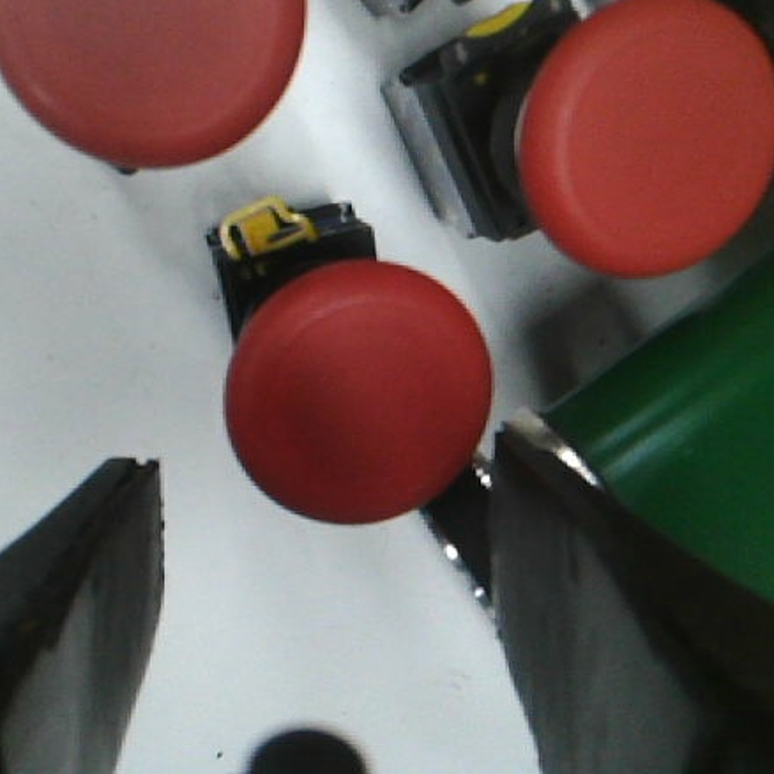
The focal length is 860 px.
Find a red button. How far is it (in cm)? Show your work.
Pixel: (361, 371)
Edges: (314, 516), (402, 268)
Apparent size = √((402 − 314)² + (516 − 268)²) = 263 px
Physical size ≈ 3.7 cm
Depth = focal length × physical size / apparent size = 860 × 3.7 / 263 = 12.1 cm
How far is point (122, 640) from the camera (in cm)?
10.2
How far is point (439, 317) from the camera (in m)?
0.12
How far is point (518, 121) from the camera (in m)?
0.12
